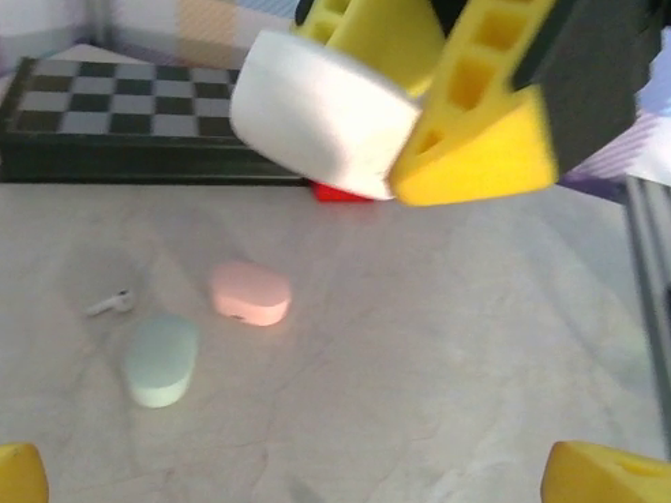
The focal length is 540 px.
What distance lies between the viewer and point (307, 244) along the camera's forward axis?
45.8 centimetres

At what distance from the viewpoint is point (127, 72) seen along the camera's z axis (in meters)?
0.562

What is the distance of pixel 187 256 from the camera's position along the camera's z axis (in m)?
0.418

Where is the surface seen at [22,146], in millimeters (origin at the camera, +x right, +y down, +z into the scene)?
(-266, -90, 435)

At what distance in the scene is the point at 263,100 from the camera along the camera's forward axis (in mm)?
118

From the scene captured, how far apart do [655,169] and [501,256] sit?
11.80 inches

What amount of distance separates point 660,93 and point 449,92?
609 millimetres

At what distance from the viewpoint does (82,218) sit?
0.430m

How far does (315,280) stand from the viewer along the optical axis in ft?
1.394

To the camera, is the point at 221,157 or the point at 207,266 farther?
the point at 221,157

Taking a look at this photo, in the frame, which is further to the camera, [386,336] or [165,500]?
[386,336]

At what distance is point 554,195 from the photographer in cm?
60.3

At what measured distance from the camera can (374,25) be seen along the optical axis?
0.508 ft

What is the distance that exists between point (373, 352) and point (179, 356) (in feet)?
0.446

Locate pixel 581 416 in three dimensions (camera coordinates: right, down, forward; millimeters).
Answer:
(165, 111, 368)

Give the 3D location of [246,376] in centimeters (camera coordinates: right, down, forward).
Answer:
(-5.8, 8.1, 34.0)

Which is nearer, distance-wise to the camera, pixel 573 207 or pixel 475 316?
pixel 475 316

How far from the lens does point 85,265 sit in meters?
0.390

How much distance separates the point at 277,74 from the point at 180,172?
398mm

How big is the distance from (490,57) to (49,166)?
1.438 feet

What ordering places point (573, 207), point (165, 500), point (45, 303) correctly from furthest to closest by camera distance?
point (573, 207)
point (45, 303)
point (165, 500)

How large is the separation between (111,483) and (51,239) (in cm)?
21.7

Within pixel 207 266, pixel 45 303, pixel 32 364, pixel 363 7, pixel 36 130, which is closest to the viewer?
pixel 363 7
